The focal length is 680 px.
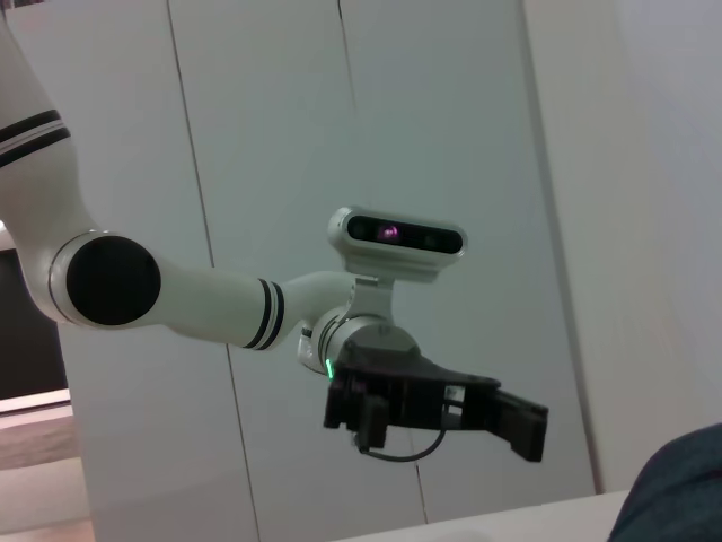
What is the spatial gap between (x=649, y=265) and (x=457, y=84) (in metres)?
0.652

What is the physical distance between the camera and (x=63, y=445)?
4.286m

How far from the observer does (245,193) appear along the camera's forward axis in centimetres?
155.8

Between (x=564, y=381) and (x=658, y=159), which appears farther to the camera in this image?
(x=564, y=381)

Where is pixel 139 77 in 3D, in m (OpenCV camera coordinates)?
(-0.524, -0.448, 1.575)

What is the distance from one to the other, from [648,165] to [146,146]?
1.083m

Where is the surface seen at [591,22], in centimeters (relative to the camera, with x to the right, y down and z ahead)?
(36.9, -41.6, 114.1)

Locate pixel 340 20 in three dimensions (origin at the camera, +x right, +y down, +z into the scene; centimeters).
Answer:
(-6.4, -56.8, 154.6)

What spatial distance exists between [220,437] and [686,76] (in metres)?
1.166

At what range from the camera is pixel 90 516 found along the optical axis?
1.565 m

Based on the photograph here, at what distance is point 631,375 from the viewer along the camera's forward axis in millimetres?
1225

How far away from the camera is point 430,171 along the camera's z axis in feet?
5.009

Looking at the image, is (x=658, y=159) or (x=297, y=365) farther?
(x=297, y=365)

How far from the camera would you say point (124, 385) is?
154.5 cm

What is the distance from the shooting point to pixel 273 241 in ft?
5.090

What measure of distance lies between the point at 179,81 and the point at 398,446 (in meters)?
0.962

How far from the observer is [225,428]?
5.043ft

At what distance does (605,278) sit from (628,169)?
251 mm

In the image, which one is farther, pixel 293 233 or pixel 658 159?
pixel 293 233

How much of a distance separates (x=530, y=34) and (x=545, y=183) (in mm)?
316

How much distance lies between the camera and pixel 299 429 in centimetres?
153.5
